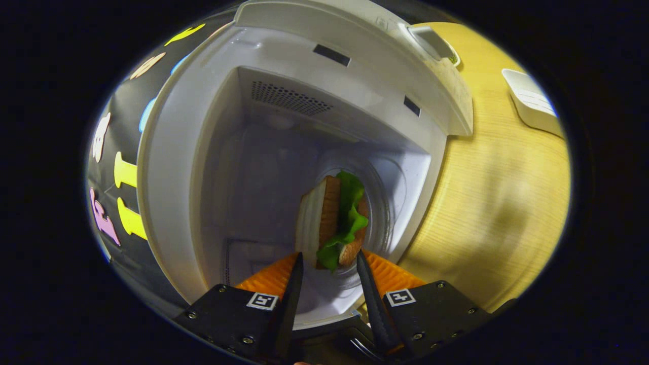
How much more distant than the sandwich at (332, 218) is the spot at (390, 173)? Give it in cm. About 3.9 centimeters
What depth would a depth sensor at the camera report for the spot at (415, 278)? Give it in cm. About 7.9 centimeters
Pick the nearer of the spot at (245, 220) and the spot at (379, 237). The spot at (379, 237)
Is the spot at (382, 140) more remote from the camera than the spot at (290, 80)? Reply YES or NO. YES
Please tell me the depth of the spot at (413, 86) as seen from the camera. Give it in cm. About 8.2 centimeters
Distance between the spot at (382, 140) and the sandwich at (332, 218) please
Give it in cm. About 9.2 centimeters
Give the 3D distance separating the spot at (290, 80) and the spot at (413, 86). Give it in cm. About 8.5 centimeters
